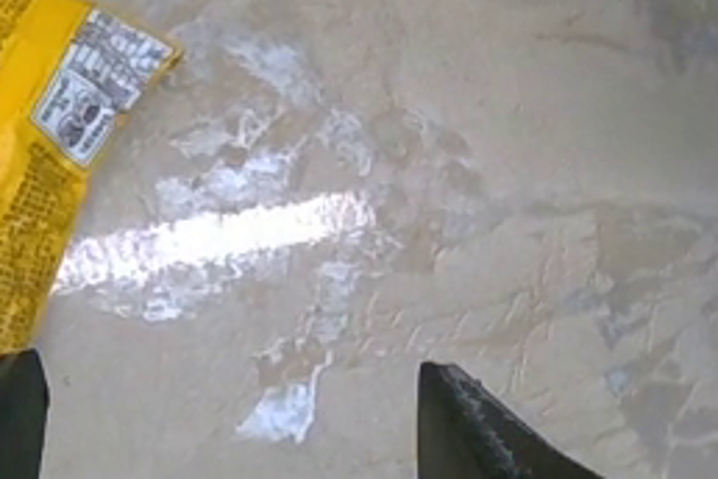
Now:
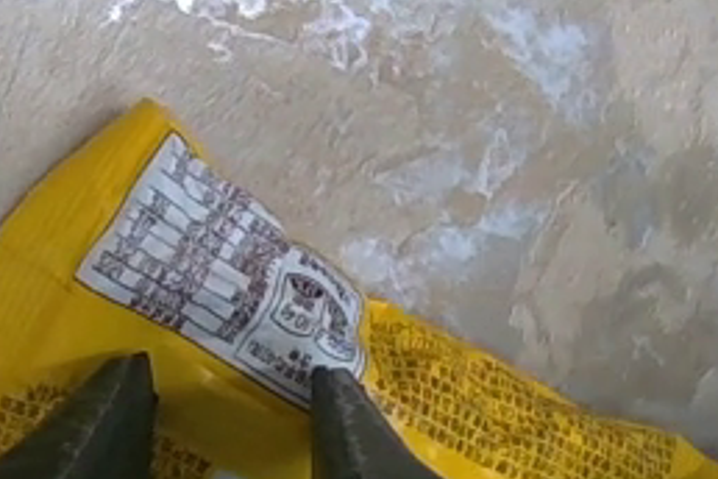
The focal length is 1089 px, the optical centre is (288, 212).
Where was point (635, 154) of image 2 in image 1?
[347, 117]
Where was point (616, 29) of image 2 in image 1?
[316, 45]
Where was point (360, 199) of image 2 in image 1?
[162, 155]
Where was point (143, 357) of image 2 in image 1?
moved
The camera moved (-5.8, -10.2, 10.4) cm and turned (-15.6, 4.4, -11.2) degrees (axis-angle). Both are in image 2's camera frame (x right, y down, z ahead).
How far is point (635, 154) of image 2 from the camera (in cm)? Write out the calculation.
Match in image 1: (347, 117)
Lens distortion: small
With the camera's turn undone = (347, 117) rotated by (15.6, -4.4, 11.2) degrees = (313, -189)
Disparity in y = -189 - 154 = -343 px
Pixels from centre = -189 - 212 = -401 px
Depth = (focal length · move down - pixels from centre · move ahead) / disparity = (1089 · (-10.2) - (-401) · 10.4) / (-343) = (-11107.8 - (-4170.4)) / (-343) = -6937.4 / (-343) = 20.2 cm
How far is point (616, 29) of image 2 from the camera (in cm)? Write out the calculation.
Match in image 1: (316, 45)
Lens distortion: small
With the camera's turn undone = (316, 45) rotated by (15.6, -4.4, 11.2) degrees = (296, -277)
Disparity in x = 296 - 616 = -320 px
Pixels from centre = 296 - 288 = 8 px
Depth = (focal length · move right - pixels from centre · move ahead) / disparity = (1089 · (-5.8) - 8 · 10.4) / (-320) = (-6316.2 - 83.2) / (-320) = -6399.4 / (-320) = 20.0 cm
